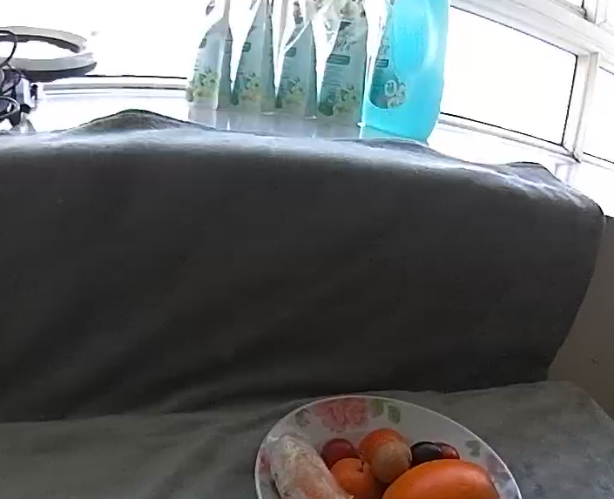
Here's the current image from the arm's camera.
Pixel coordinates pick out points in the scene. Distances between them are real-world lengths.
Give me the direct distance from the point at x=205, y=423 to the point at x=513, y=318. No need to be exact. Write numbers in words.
three hundred sixteen millimetres
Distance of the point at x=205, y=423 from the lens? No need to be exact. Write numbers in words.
three hundred seventy-one millimetres
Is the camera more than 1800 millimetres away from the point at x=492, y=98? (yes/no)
no
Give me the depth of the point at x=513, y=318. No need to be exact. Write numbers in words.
five hundred two millimetres
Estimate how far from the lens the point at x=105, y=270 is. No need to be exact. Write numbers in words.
three hundred sixty millimetres
